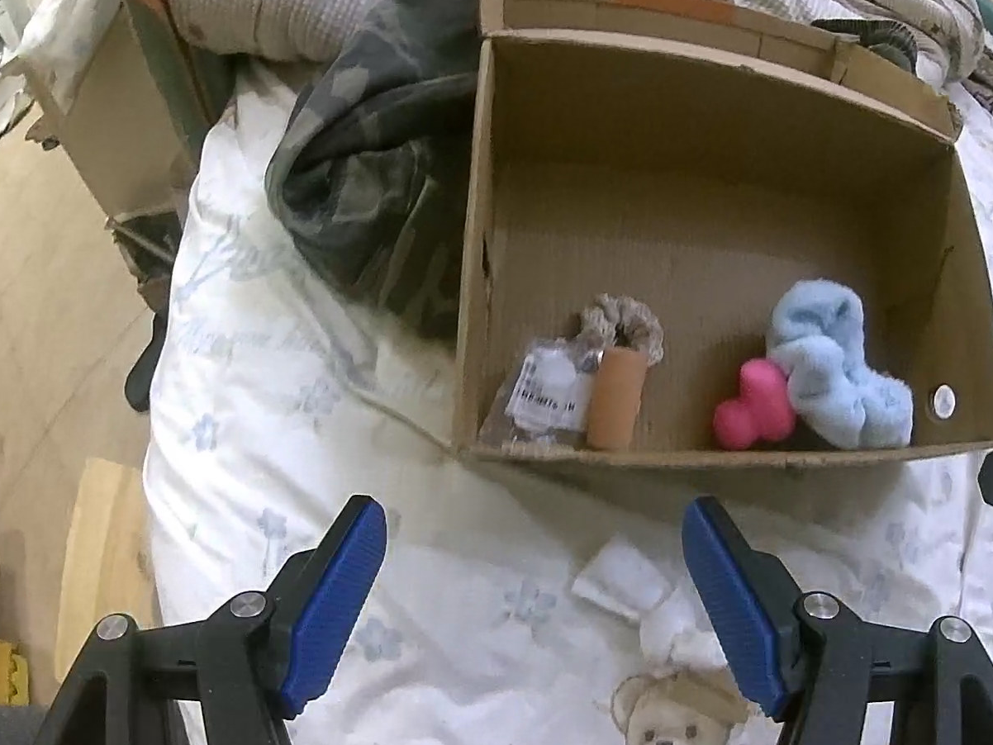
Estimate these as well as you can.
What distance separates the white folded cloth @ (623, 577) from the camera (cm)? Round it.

21 centimeters

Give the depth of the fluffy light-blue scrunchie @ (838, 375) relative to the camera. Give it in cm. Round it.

22 centimeters

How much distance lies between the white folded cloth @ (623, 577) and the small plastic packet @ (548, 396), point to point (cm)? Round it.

9 centimeters

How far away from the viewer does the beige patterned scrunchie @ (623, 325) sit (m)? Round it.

0.27 meters

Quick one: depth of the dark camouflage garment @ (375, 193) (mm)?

265 millimeters

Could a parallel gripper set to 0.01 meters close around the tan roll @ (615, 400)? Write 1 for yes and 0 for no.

0

